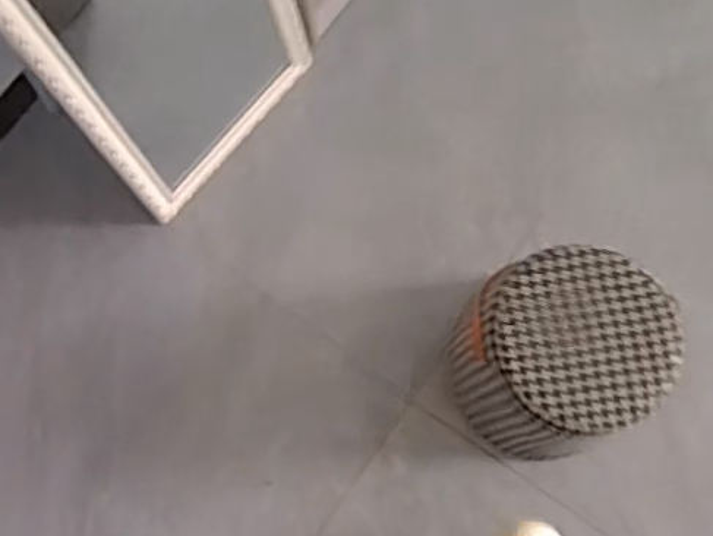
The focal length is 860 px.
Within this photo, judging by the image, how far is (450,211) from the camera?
1351mm

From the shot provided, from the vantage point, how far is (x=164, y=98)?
170.7 cm

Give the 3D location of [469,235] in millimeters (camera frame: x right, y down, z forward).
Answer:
(175, -51, 1338)

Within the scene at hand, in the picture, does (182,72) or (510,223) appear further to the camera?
(182,72)

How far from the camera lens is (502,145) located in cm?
138.3

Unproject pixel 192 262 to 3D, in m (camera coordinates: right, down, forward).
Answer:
(-0.259, -0.008, 1.365)

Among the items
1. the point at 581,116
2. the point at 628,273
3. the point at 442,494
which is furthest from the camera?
the point at 581,116

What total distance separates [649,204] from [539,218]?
0.659ft

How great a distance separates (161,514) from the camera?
1.278 m

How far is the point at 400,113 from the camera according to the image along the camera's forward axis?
1410mm

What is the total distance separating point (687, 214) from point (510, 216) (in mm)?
290

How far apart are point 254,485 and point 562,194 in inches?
25.86

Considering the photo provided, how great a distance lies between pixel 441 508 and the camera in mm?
1275

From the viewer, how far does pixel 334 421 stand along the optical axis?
1292 millimetres

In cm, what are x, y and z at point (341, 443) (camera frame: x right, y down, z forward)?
(-2.2, 26.1, 128.6)

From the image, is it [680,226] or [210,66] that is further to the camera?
[210,66]

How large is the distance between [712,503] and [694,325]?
261 millimetres

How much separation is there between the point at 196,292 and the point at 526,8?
0.771 metres

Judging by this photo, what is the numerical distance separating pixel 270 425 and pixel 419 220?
0.390 m

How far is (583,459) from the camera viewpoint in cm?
126.6

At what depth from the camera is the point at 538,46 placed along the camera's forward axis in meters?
1.528

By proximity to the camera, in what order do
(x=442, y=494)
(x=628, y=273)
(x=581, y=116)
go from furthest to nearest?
(x=581, y=116), (x=442, y=494), (x=628, y=273)

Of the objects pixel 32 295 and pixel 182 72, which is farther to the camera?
pixel 182 72
